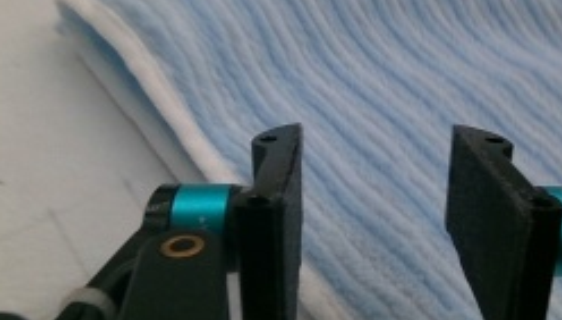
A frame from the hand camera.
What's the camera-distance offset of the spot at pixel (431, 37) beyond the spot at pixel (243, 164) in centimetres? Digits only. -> 6.1
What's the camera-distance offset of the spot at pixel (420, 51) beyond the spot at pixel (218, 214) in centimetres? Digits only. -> 11.8
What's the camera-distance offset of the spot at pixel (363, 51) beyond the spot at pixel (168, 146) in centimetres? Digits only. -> 4.0
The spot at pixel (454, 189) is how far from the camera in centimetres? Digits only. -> 9.8
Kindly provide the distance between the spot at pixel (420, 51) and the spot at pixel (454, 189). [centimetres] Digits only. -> 11.2
